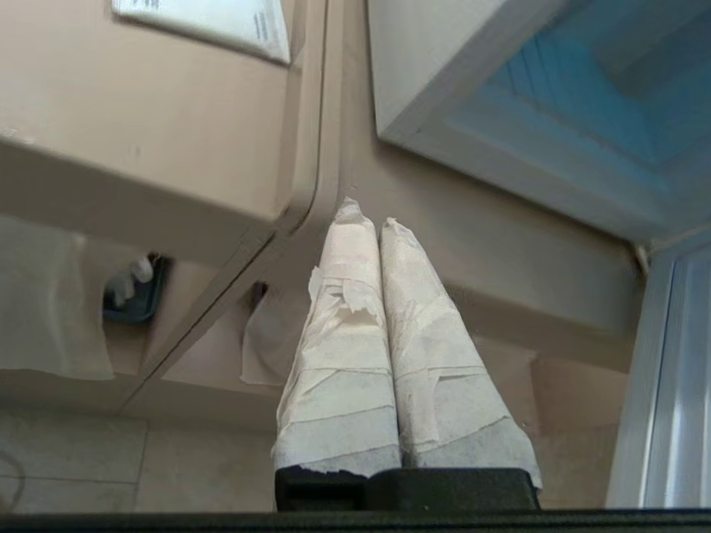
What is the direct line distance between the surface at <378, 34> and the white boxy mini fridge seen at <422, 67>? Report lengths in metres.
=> Around 0.091 metres.
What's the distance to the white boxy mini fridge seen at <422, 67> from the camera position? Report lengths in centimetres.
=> Around 32.7 centimetres.
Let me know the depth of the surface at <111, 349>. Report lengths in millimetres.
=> Depth: 657 millimetres.
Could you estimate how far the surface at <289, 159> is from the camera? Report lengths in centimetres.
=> About 30.0 centimetres from the camera.
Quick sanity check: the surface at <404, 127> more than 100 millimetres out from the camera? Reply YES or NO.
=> YES.
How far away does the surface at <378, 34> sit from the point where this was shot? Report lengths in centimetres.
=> Roughly 39.3 centimetres.
